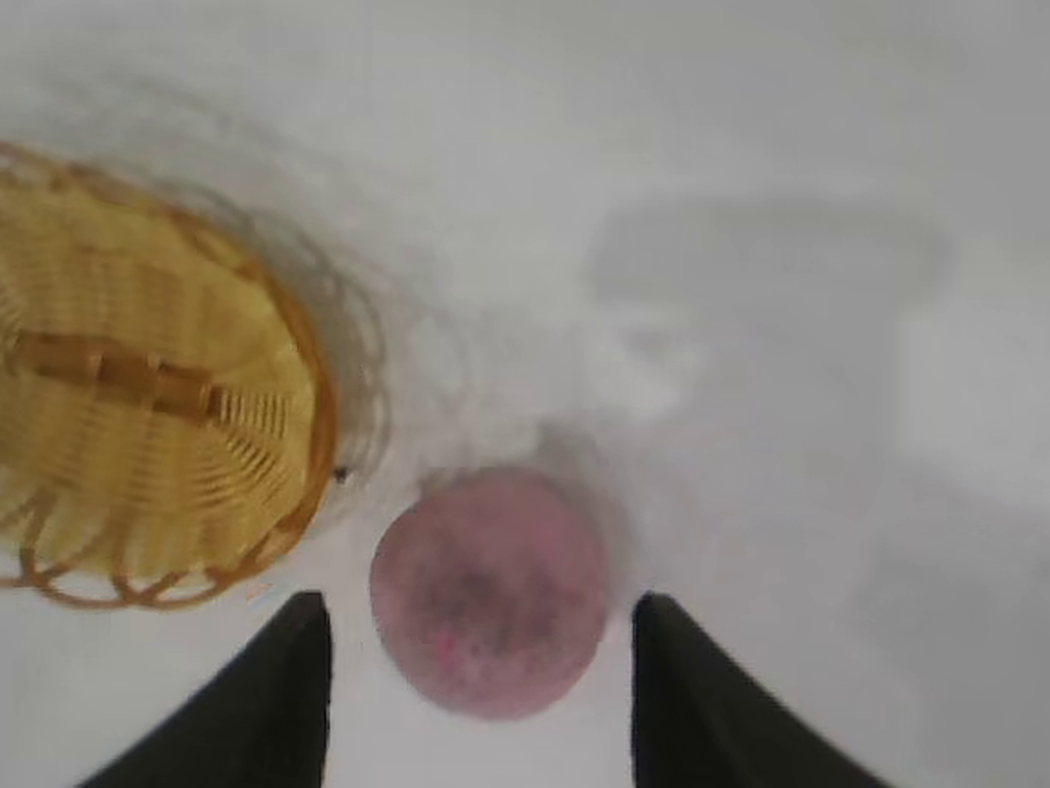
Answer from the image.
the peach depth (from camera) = 8.4 inches
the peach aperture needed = 2.5 inches
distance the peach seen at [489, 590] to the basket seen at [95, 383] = 5.6 inches
